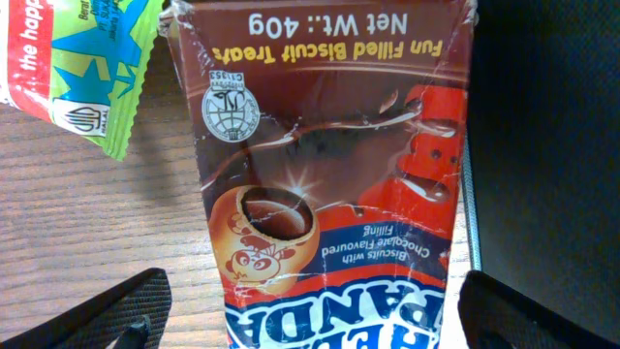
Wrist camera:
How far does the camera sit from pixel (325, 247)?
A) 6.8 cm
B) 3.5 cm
A) 6.8 cm
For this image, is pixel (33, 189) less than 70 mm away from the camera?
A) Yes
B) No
B) No
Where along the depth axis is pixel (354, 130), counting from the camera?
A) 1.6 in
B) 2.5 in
B) 2.5 in
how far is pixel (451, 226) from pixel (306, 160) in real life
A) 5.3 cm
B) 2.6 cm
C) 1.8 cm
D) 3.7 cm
D) 3.7 cm
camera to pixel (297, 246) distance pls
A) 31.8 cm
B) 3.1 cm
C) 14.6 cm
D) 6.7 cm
D) 6.7 cm
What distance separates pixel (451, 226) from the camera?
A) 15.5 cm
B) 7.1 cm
B) 7.1 cm
